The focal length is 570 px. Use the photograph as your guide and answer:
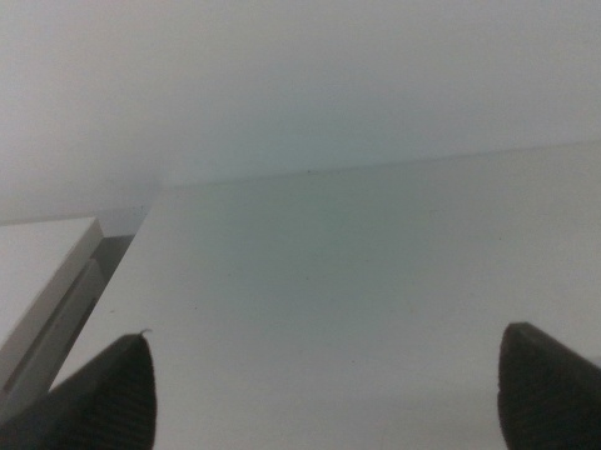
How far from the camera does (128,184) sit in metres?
0.660

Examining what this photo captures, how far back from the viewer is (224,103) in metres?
0.607

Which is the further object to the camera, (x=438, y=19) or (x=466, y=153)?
(x=466, y=153)

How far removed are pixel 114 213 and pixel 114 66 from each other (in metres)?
0.176

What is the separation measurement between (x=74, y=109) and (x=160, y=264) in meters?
0.221

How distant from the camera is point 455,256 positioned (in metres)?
0.459

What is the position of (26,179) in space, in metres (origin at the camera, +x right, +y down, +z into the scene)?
(-0.313, -0.052, 0.661)

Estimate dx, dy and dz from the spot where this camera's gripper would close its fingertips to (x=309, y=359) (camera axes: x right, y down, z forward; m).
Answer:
(0.000, 0.061, 0.262)

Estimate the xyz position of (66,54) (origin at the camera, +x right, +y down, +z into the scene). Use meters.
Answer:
(-0.238, -0.174, 0.587)

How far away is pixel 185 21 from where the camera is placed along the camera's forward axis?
56.6cm

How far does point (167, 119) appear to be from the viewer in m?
0.618

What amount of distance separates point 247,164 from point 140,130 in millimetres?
121

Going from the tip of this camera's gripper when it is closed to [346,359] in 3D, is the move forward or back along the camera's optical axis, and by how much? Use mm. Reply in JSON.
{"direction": "forward", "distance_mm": 257}

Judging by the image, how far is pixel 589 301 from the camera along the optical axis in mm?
390

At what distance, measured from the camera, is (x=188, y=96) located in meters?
0.605

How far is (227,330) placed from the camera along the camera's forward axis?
419 mm

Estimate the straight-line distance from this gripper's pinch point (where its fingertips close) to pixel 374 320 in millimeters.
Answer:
293

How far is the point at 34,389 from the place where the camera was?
1.519 feet

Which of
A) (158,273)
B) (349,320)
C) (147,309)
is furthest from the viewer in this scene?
(158,273)

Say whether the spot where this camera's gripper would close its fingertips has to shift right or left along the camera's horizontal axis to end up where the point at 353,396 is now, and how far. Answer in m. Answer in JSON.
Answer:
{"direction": "right", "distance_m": 0.026}

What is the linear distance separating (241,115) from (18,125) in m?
0.243

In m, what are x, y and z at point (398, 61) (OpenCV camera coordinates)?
(0.101, -0.167, 0.580)

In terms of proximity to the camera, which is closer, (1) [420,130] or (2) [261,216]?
(2) [261,216]

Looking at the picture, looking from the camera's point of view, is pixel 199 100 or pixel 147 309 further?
pixel 199 100

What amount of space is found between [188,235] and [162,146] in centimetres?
13.2

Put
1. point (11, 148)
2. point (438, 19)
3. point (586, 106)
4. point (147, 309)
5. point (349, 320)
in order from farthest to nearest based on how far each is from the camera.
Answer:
point (11, 148)
point (586, 106)
point (438, 19)
point (147, 309)
point (349, 320)

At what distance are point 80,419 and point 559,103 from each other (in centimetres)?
61.7
